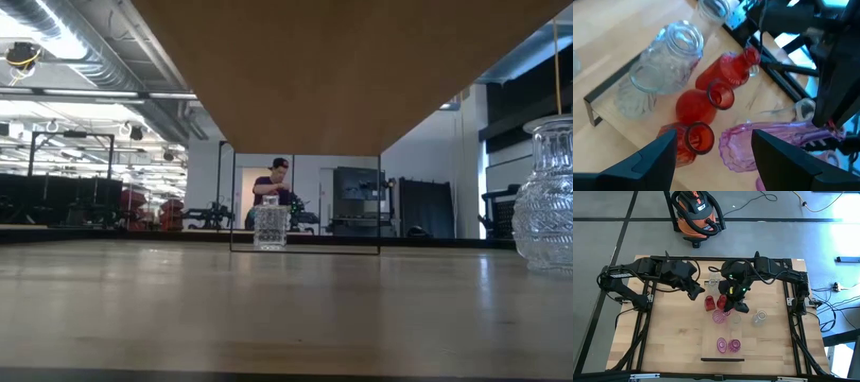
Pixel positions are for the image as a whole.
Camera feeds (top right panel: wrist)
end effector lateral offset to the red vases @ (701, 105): Left: 0.4 cm.
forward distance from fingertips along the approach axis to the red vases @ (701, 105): 15.2 cm.
